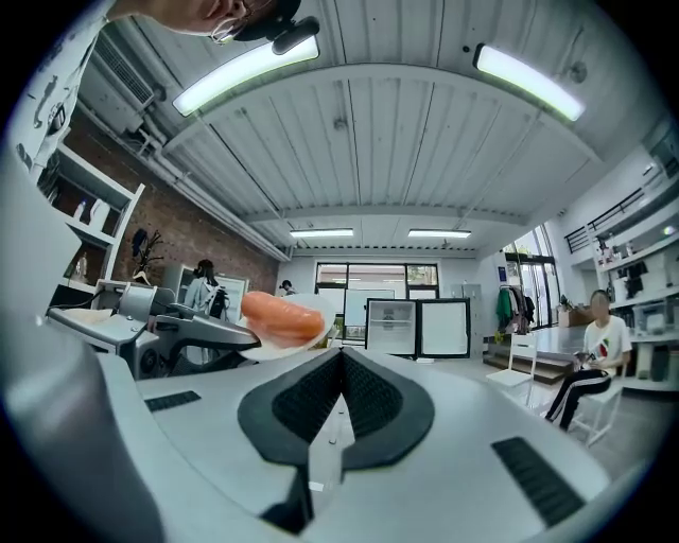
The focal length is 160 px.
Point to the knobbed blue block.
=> I don't see a knobbed blue block.
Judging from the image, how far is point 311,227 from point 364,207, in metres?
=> approximately 1.34 m
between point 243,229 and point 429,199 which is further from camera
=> point 243,229
